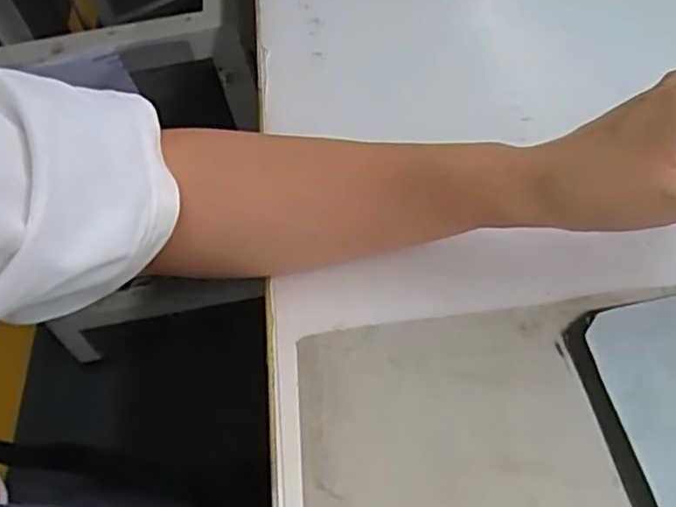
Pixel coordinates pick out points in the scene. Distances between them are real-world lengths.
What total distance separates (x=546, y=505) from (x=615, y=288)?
0.11 meters

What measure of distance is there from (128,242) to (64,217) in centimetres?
3.3

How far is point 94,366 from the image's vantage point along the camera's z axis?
3.887 feet

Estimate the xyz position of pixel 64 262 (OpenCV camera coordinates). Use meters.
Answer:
(-0.116, 0.003, 0.295)

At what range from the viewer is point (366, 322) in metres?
0.35

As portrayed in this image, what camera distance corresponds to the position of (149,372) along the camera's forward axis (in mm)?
1206

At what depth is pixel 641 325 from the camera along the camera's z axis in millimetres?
326

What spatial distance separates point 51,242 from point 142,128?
0.282 ft

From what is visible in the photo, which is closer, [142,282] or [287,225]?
[287,225]

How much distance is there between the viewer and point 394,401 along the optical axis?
0.32m

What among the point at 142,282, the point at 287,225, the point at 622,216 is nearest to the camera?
the point at 622,216

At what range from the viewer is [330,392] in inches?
12.95

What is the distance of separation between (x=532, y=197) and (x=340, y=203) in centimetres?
9.2

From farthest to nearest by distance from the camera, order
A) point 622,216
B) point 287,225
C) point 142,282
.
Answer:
point 142,282
point 287,225
point 622,216

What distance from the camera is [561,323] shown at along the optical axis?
0.33 metres

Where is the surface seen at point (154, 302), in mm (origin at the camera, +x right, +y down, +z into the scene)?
(-290, 75, 1102)

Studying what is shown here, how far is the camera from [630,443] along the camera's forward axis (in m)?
0.30

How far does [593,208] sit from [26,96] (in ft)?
0.84

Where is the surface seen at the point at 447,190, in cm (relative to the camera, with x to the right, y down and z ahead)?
(5.2, -3.0, 31.6)

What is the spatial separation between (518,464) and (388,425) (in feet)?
0.19

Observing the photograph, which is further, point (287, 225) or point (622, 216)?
point (287, 225)

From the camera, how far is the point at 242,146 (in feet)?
1.19
